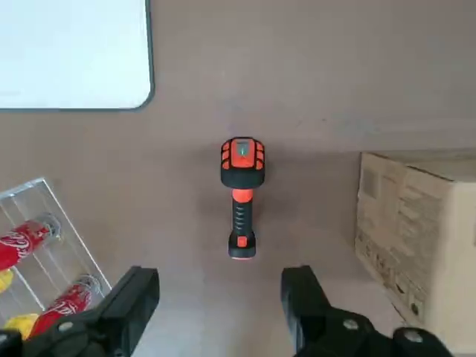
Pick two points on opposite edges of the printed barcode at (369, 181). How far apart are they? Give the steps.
True span ≈ 4.4 cm
Opposite edges: (369, 169), (369, 195)
Span in pixels = 195 − 169 = 26 px
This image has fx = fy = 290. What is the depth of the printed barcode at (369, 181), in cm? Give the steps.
Depth = focal length × true span / span in pixels = 290 × 4.4 / 26 = 49.1 cm
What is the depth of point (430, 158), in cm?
41.3
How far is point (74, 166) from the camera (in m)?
0.520
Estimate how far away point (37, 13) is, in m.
0.458
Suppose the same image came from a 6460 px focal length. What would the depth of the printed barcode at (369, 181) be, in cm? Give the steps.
Depth = focal length × true span / span in pixels = 6460 × 4.4 / 26 = 1093.2 cm
